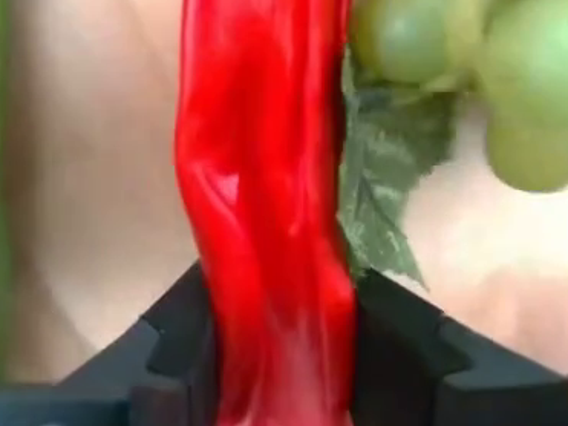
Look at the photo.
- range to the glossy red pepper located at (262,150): 77 mm.
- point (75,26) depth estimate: 87 mm.
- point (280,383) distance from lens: 84 mm.
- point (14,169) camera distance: 94 mm.
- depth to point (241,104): 76 mm.
